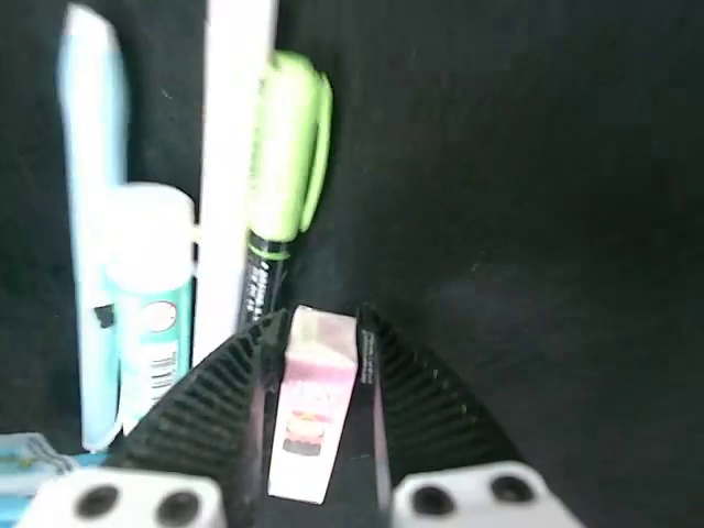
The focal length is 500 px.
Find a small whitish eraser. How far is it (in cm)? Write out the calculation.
Location: (321, 352)
Opposite edges: (279, 400), (347, 411)
Apparent size = sqrt((347 - 279)^2 + (411 - 400)^2) = 69 px
Physical size ≈ 1.8 cm
Depth = focal length * physical size / apparent size = 500 * 1.8 / 69 = 13.0 cm
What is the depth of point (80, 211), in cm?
13.0
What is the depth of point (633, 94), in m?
0.117
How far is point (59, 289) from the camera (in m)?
0.152
